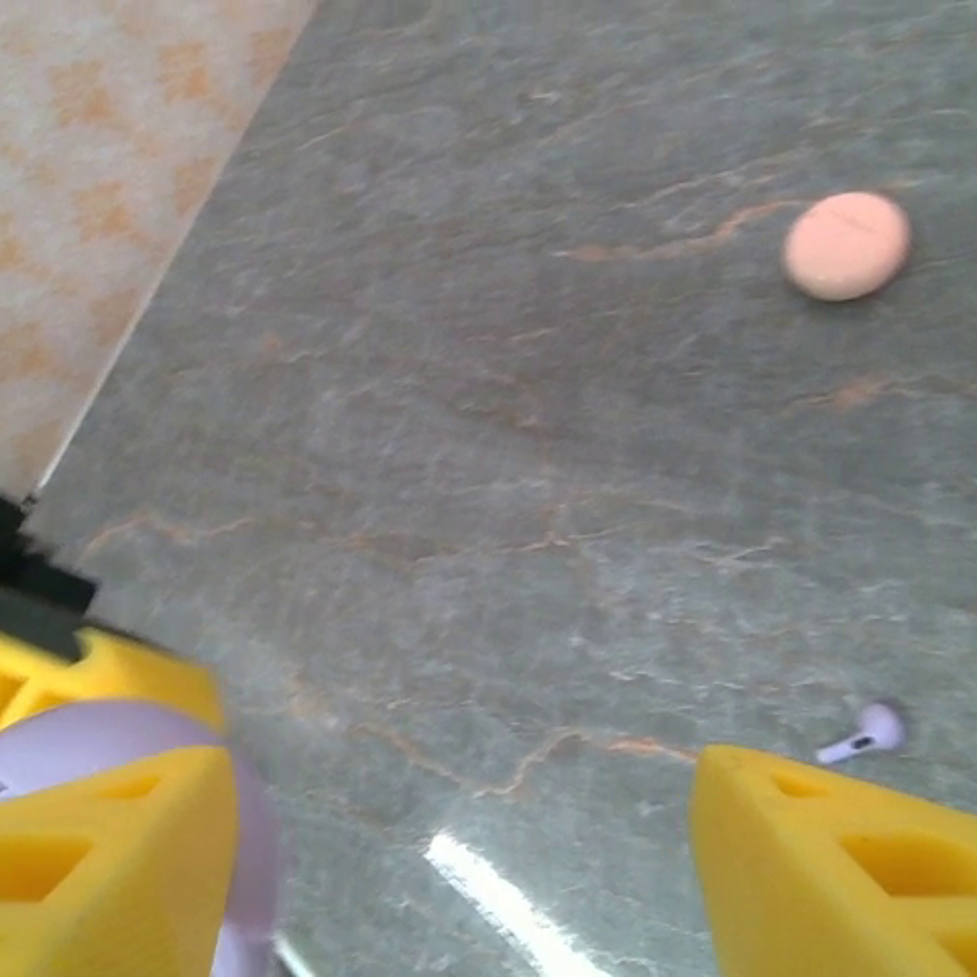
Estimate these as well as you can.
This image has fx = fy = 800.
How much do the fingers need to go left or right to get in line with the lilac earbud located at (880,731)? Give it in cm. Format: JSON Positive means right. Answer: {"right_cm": 15.4}
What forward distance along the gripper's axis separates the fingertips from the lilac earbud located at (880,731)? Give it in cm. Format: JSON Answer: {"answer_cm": 15.2}
